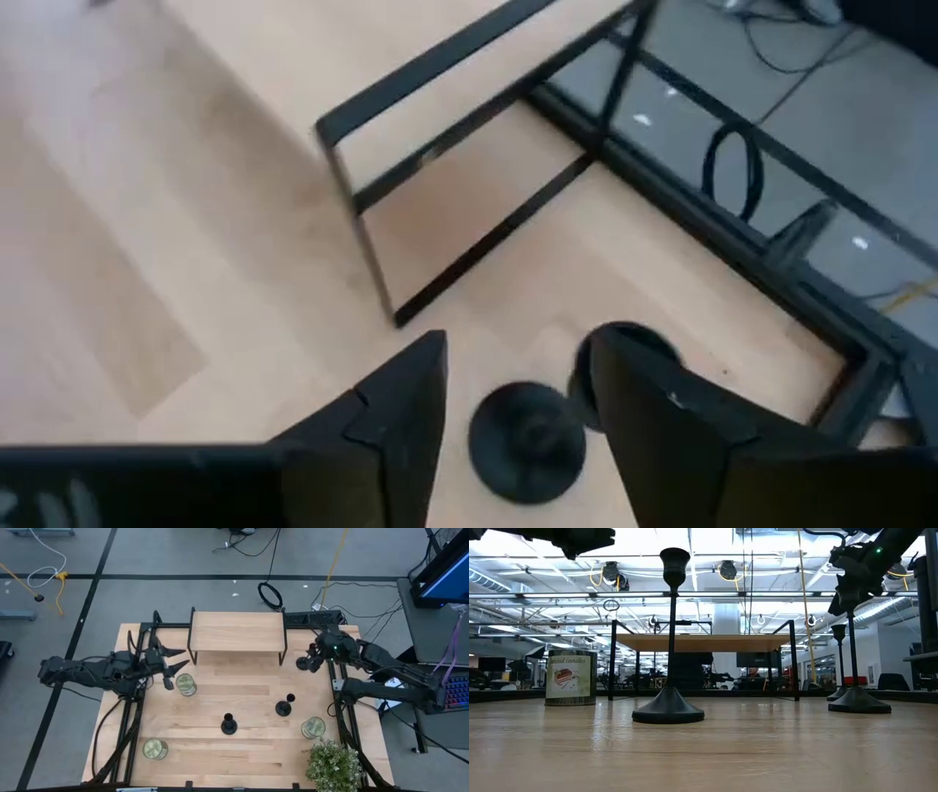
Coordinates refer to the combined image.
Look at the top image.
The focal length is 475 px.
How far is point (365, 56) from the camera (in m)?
0.20
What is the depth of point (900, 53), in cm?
164.0
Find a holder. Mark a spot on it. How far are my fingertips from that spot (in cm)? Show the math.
Where the fingertips would meet: at (520, 347), depth ~ 10.9 cm
Holder: at (529, 437), depth ~ 27.8 cm
Forward = object depth - fingertip depth = 27.8 - 10.9 = 16.9 cm
Right of the fingertips ~ 2.2 cm
Down from the fingertips ~ 8.2 cm
Distance = sqrt(forward**2 + right**2 + down**2) = sqrt(16.9**2 + 2.2**2 + 8.2**2) = 18.9 cm
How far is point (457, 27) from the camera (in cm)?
21.5
